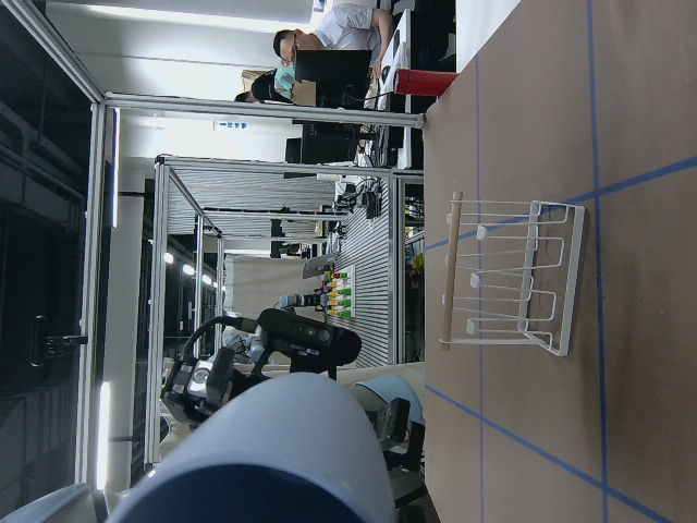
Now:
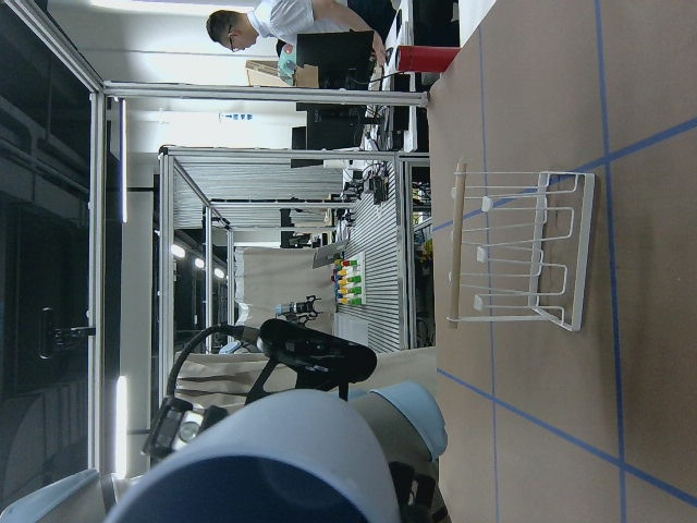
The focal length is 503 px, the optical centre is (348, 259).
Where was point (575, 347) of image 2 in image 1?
[562, 371]
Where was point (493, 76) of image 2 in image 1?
[489, 105]
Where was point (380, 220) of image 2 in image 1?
[372, 235]
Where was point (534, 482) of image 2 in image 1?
[519, 501]
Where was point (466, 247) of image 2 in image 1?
[460, 272]
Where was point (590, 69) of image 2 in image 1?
[583, 106]
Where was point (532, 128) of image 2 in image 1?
[525, 157]
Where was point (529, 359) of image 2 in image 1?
[517, 381]
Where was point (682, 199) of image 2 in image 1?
[667, 237]
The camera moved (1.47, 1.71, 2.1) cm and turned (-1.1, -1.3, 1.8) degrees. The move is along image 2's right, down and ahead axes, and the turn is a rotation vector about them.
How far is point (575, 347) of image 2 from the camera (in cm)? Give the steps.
In image 1: (562, 371)
Lens distortion: small
Without the rotation = (562, 371) rotated by (1.1, 1.3, -1.8) degrees = (578, 355)
Parallax in y = 355 − 347 = 8 px, too small to triangulate
Depth by eye ≈ 75.0 cm
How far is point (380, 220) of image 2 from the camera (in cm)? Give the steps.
In image 1: (372, 235)
Lens distortion: small
Without the rotation = (372, 235) rotated by (1.1, 1.3, -1.8) degrees = (383, 224)
Parallax in y = 224 − 220 = 4 px, too small to triangulate
Depth by eye ≈ 236.6 cm
